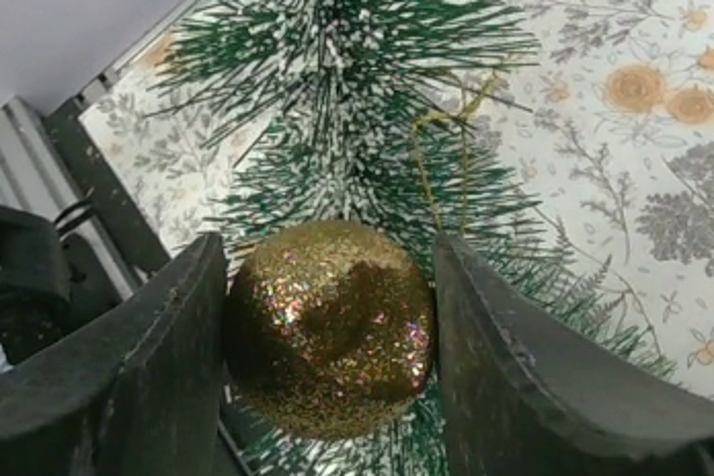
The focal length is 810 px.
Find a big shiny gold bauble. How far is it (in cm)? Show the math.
Pixel: (329, 319)
Edges: (329, 222), (329, 438)
Size in the image = 438 - 222 = 216 px
Actual size ≈ 3.5 cm
Distance = focal length * actual size / size in the image = 810 * 3.5 / 216 = 13.1 cm
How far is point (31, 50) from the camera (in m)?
0.805
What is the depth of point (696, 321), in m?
0.474
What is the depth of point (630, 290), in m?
0.497
